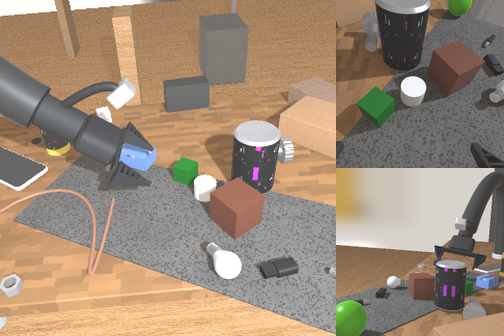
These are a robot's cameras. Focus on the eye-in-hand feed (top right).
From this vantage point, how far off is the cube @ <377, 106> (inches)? That's 6.3 inches.
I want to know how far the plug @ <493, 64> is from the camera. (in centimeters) It's about 26.4 centimeters away.
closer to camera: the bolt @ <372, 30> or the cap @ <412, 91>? the cap
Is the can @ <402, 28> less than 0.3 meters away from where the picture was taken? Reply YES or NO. YES
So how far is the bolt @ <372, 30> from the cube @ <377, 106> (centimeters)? Estimated: 16.6 centimeters.
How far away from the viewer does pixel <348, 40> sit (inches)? About 11.0 inches.
